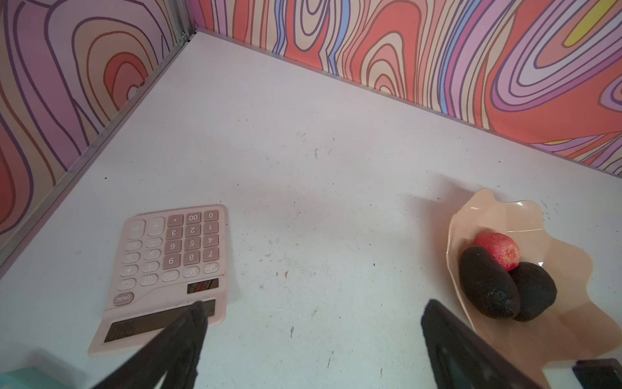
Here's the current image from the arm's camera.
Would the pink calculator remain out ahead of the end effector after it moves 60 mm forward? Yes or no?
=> yes
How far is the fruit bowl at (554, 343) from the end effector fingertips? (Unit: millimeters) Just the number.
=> 424
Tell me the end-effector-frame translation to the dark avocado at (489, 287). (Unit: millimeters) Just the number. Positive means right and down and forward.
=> (237, 149, 141)
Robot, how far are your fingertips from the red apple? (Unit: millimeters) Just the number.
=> 370
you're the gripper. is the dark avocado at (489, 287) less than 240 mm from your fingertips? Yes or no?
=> no
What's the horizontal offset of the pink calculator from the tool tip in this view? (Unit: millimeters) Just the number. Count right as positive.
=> -164
